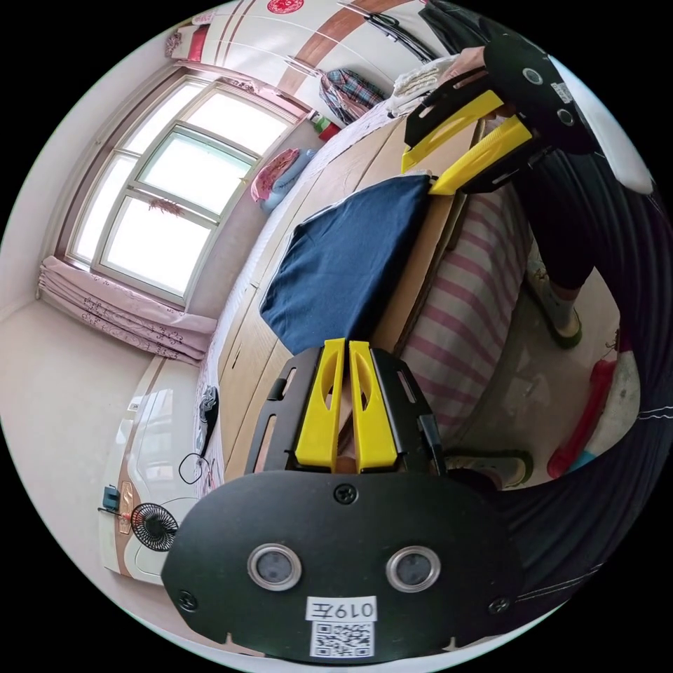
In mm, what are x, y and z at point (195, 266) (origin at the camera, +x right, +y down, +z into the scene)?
(-1768, -913, 1954)

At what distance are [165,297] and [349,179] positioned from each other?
2.636 meters

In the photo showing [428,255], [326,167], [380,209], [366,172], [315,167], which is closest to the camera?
[428,255]

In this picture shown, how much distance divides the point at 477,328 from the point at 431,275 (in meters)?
0.107

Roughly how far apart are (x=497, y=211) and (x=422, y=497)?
350mm

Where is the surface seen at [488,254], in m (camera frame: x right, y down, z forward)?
(0.199, -0.115, 0.204)

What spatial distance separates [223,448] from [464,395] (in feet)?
2.320

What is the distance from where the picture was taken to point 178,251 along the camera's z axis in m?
1.833

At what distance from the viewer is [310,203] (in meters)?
0.662

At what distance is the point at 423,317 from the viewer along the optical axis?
0.212m

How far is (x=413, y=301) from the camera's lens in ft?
0.657

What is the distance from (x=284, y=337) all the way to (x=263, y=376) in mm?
145

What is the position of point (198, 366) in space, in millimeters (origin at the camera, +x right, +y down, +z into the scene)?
(-1617, 289, 1911)

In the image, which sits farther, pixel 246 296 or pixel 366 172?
pixel 246 296

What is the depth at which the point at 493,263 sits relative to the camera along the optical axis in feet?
0.687

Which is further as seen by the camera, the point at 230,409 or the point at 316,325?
the point at 230,409

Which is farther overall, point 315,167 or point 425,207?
point 315,167

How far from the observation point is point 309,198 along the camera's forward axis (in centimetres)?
71.9

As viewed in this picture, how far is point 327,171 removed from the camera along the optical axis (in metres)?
0.687

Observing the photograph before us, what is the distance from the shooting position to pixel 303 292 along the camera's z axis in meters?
0.344

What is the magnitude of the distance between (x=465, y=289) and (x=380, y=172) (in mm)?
330

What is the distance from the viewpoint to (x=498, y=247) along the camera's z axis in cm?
20.9

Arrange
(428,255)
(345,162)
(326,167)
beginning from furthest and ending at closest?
(326,167) → (345,162) → (428,255)
